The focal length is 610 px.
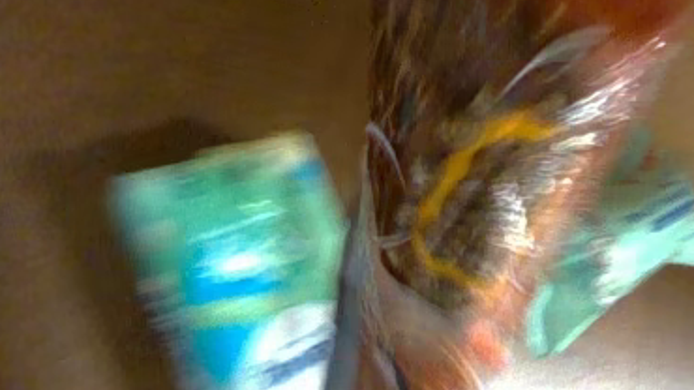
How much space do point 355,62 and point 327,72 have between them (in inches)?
0.53

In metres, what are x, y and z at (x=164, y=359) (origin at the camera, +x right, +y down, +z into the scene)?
(-0.054, 0.049, 0.189)

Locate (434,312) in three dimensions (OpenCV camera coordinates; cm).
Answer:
(1.3, 1.7, 8.9)

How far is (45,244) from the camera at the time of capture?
18.1 cm

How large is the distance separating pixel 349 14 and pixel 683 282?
231 millimetres

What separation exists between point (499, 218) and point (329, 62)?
16.1 cm

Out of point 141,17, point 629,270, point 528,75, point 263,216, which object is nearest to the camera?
point 528,75

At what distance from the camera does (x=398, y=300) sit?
3.54 inches

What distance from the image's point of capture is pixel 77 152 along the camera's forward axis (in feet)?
0.62

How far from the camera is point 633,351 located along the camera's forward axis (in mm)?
285

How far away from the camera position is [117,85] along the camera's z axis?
19.9cm

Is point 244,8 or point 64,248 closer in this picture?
point 64,248

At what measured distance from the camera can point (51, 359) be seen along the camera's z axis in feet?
0.58

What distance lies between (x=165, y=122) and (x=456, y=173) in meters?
0.14

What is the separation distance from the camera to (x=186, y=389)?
0.623 ft

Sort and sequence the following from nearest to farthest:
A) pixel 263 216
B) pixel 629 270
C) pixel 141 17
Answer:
pixel 263 216
pixel 141 17
pixel 629 270

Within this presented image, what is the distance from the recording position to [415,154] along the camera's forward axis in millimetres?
89

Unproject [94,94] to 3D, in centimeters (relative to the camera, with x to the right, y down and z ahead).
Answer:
(-7.5, -3.0, 19.5)

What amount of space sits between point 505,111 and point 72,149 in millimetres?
146

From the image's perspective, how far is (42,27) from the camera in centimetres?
19.3

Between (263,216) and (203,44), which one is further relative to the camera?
(203,44)

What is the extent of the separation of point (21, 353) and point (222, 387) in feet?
0.19

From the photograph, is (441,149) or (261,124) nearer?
(441,149)
